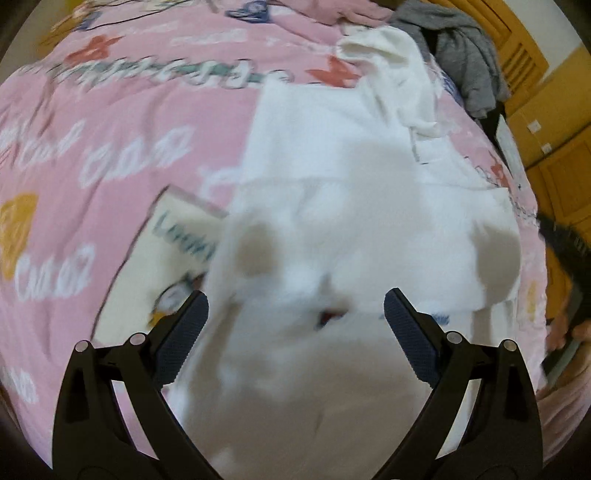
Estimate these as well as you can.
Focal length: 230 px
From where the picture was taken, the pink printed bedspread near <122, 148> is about 183mm away.
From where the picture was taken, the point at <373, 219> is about 242mm away.
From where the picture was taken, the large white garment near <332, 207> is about 233mm away.
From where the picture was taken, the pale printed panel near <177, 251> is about 177mm away.
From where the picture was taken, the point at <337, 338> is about 194mm away.
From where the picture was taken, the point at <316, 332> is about 191mm away.
